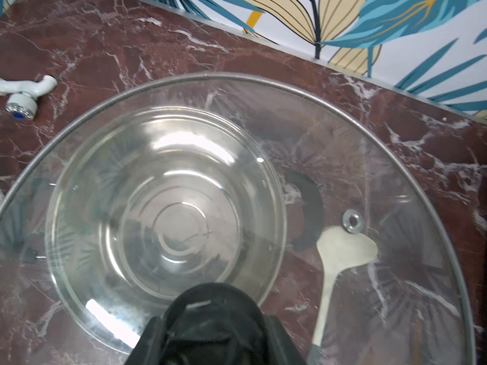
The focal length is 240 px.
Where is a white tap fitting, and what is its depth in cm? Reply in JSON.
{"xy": [24, 90], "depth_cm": 41.4}
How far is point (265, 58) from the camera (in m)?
0.49
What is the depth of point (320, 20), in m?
0.45
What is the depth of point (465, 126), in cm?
45.5
